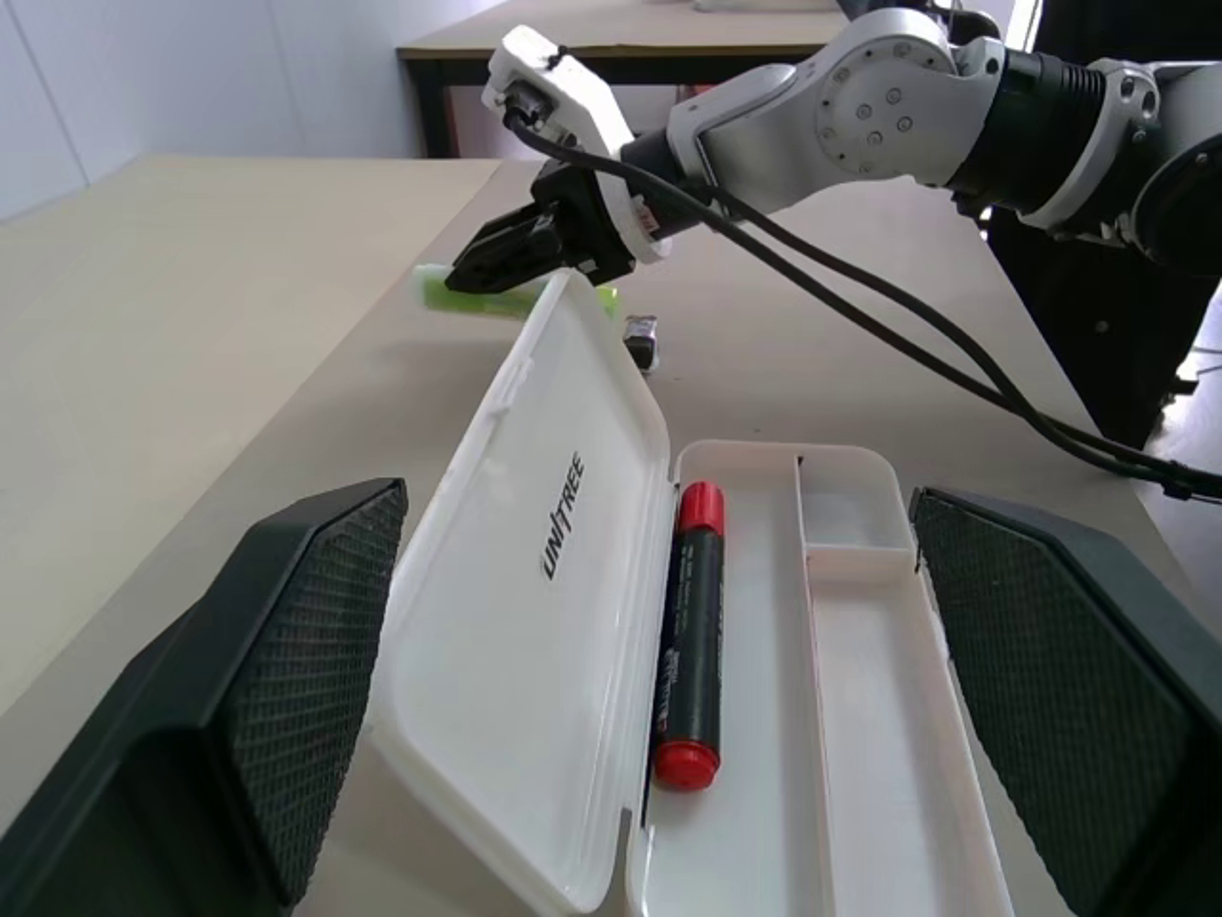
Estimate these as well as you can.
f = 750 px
Is the right half of the image free of the case located at (842, 807)?

No

Turned upside down by a half turn, would the image show the case located at (842, 807) in its left half?

Yes

